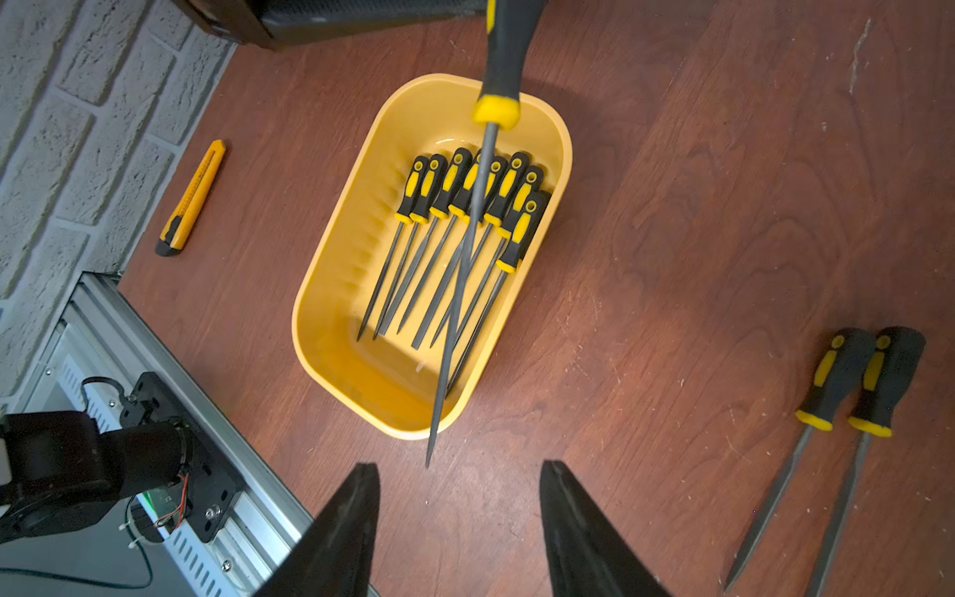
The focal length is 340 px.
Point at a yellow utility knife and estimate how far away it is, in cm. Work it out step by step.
Position in the image: (180, 222)
Edge pixels: (164, 256), (219, 139)
Span in the image = sqrt((219 - 164)^2 + (256 - 139)^2) = 129 px
Physical span ≈ 15.4 cm
Depth = focal length * physical span / span in the image = 340 * 15.4 / 129 = 40.6 cm
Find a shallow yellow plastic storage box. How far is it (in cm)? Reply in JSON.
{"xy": [379, 376], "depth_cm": 30.3}
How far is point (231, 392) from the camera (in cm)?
37.4
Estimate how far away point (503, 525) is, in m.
0.264
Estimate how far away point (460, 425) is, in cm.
28.6
